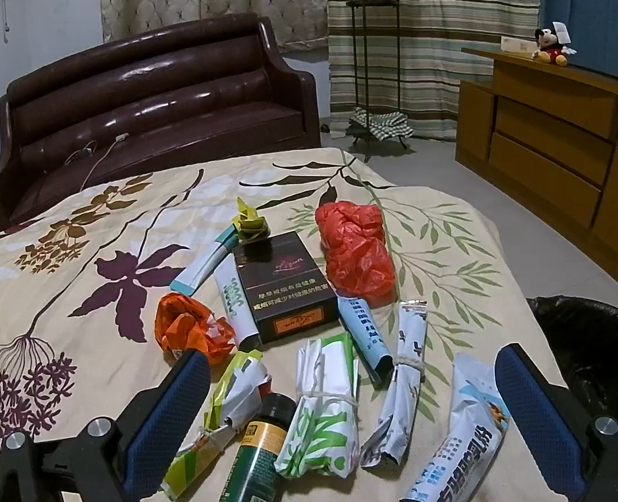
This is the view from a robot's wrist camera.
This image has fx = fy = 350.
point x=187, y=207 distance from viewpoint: 15.6 inches.
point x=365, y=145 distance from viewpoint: 85.9 inches.
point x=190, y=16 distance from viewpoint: 73.7 inches.
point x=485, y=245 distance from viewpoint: 10.9 inches.
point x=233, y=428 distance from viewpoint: 6.6 inches.
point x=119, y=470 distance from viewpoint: 2.2 inches.
